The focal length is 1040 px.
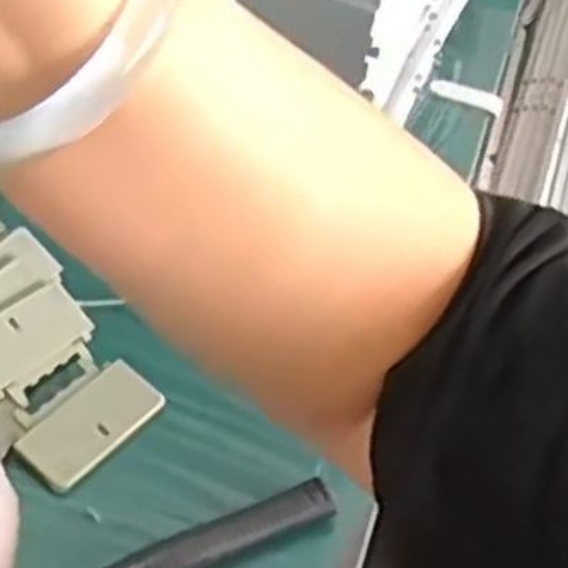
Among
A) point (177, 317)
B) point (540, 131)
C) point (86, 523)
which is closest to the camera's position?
point (177, 317)

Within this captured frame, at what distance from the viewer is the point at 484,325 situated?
292 millimetres

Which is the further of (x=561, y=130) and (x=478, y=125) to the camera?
(x=561, y=130)

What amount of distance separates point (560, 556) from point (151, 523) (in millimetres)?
349

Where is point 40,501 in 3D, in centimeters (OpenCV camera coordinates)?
(-13.5, 12.0, 57.4)

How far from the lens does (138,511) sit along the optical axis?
589 mm

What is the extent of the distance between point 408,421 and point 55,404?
344 millimetres

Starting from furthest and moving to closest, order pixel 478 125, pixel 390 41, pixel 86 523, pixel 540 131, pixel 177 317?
pixel 540 131 > pixel 478 125 > pixel 390 41 > pixel 86 523 > pixel 177 317

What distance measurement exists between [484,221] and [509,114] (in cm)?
83.6

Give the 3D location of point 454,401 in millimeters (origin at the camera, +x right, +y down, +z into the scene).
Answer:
(47, 32, 293)

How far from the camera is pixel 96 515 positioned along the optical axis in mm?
578

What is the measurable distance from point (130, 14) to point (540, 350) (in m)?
0.14

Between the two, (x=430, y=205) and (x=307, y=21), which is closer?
(x=430, y=205)

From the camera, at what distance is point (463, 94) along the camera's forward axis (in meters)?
0.88

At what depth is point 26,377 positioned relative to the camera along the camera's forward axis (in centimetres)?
61.6

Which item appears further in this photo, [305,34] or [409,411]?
[305,34]

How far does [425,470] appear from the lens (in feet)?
1.00

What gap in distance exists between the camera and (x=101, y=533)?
1.887 feet

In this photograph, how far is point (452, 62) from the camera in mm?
1235

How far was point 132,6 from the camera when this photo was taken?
0.698 feet

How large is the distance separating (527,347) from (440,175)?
67mm

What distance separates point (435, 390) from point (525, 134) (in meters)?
0.84

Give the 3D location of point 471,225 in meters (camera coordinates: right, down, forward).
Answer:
(0.057, -0.018, 0.316)
